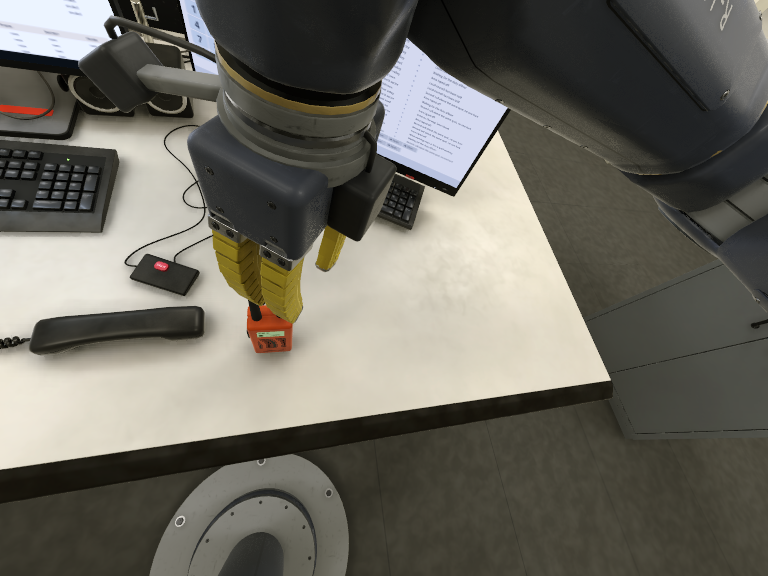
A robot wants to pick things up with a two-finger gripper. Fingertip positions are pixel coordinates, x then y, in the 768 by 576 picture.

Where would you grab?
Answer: [[132, 357], [142, 305]]

